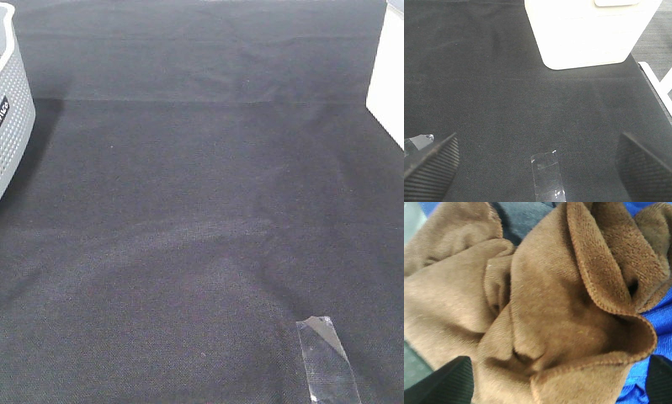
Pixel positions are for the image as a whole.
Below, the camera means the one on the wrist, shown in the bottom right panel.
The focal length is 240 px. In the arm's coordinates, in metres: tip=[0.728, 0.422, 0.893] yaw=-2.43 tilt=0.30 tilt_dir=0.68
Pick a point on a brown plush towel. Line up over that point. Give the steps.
Brown plush towel: at (550, 320)
Going straight down, the gripper lands at: (578, 334)
Gap right in the image ≈ -0.020 m
Gap up in the image ≈ 0.007 m
Image right, in the arm's axes = (cos(yaw), sin(yaw)) = (cos(-2.43), sin(-2.43)) = (-0.757, -0.653)
Image up, in the arm's axes = (-sin(yaw), cos(yaw)) = (0.653, -0.757)
Move = gap right · image right + gap up · image up = -0.020 · (-0.757, -0.653) + 0.007 · (0.653, -0.757) = (0.020, 0.008) m
Target = tip + move = (0.728, 0.422) + (0.020, 0.008) = (0.748, 0.430) m
Length of the move = √(0.020² + 0.008²) = 0.022 m
Already lined up (within 0.02 m)? 0.022 ≥ 0.02, so no
